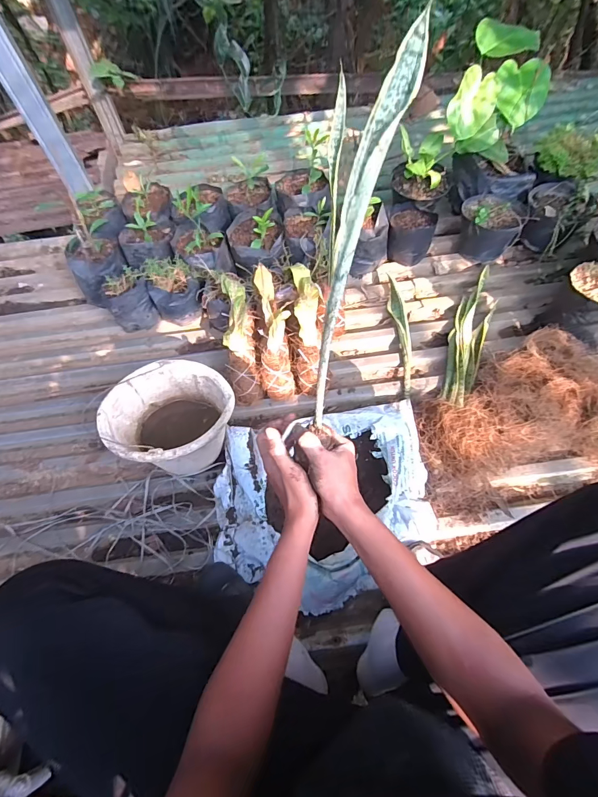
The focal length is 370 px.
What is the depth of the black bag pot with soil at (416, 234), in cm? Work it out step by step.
Edge pixels: (410, 202), (410, 266)
Actual span ≈ 18.6 cm
Span in the image = 266 - 202 = 64 px
Depth = focal length * actual span / span in the image = 370 * 18.6 / 64 = 107.5 cm
